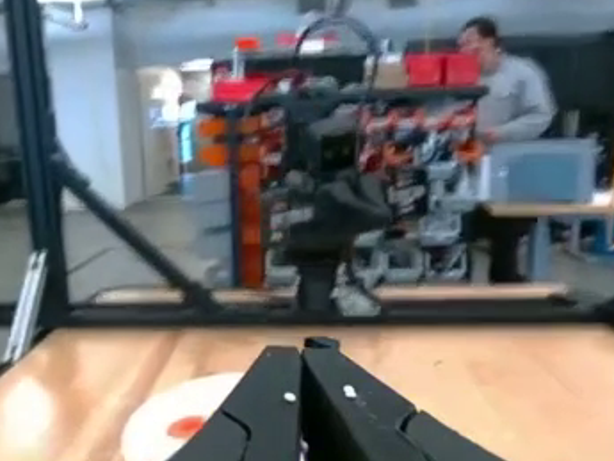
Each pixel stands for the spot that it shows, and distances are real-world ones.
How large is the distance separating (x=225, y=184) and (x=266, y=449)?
246.4 cm

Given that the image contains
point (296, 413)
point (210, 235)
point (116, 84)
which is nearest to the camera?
point (296, 413)

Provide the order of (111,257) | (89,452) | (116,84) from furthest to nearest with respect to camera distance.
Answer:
(116,84)
(111,257)
(89,452)

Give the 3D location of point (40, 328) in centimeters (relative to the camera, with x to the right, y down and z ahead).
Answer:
(-34.6, 12.6, 70.5)

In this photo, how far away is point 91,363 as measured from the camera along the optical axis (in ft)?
2.001

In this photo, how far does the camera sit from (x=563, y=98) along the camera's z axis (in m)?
4.027

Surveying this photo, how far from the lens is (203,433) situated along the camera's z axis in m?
0.067

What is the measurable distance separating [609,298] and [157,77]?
427.6 cm

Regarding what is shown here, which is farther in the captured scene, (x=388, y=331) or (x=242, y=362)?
(x=388, y=331)

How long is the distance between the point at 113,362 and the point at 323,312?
0.872ft

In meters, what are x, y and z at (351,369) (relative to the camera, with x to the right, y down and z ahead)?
(0.007, 0.022, 0.091)

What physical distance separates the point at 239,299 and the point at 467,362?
31.2cm

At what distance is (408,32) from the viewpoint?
453.0 cm

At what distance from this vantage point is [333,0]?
4526mm

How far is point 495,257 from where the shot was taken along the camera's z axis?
2.579 m

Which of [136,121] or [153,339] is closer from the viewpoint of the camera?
[153,339]

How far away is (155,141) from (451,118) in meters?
2.953

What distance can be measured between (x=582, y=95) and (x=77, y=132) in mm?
3657

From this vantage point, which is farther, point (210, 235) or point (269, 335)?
point (210, 235)

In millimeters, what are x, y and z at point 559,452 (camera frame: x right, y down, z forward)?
(194, 173, 459)

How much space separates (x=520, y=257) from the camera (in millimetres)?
2528

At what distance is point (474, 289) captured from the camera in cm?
83.9

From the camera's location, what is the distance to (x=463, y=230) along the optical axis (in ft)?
7.500
